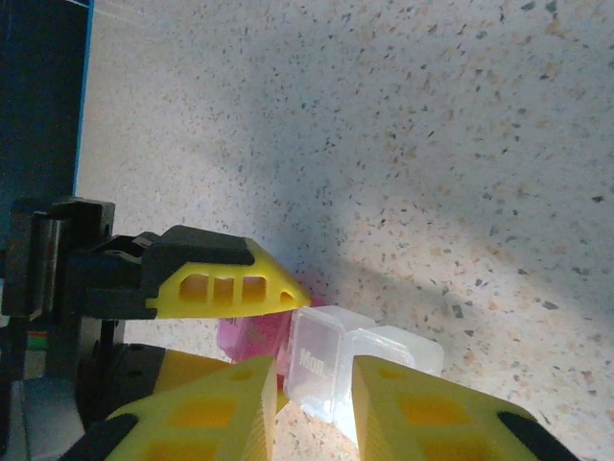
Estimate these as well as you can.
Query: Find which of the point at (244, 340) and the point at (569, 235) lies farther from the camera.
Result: the point at (244, 340)
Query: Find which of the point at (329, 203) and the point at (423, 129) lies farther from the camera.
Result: the point at (329, 203)
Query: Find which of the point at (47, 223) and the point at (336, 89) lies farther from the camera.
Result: the point at (336, 89)
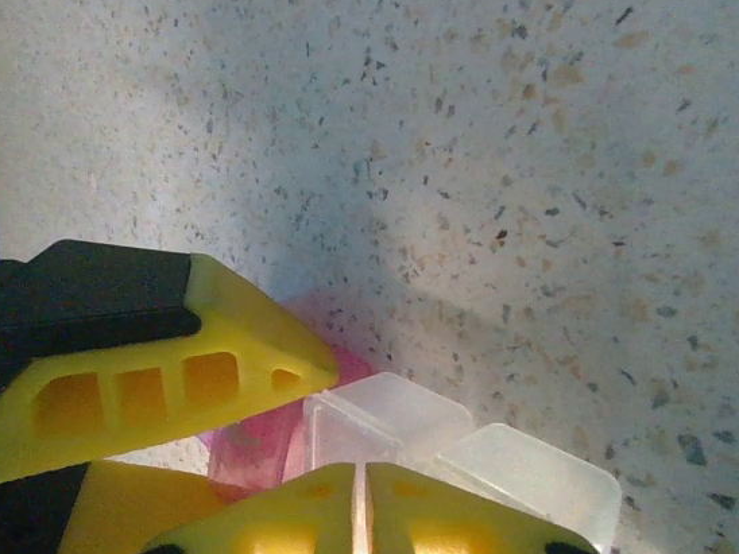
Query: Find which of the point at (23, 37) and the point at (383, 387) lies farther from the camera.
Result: the point at (23, 37)
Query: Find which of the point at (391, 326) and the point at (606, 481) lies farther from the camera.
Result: the point at (391, 326)
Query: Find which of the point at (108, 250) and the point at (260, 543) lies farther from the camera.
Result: the point at (108, 250)
